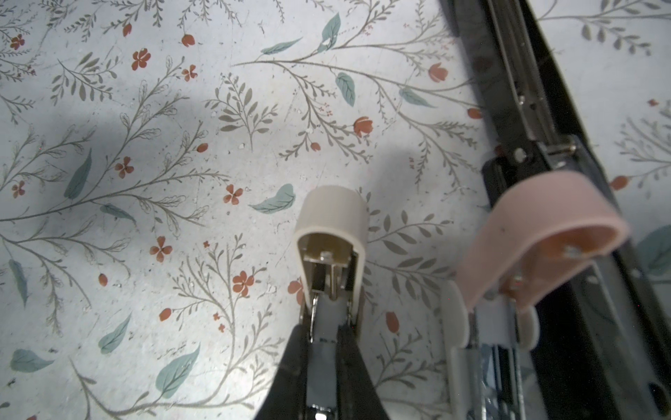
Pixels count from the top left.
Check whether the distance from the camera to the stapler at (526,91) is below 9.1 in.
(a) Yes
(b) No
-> (a) Yes
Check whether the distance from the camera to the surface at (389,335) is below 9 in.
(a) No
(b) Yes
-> (b) Yes
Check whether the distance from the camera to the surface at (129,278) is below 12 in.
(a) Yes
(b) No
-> (a) Yes
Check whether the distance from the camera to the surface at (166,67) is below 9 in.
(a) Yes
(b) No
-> (a) Yes
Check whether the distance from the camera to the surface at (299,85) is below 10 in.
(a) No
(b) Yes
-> (b) Yes
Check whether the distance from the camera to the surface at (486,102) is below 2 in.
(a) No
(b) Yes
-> (a) No
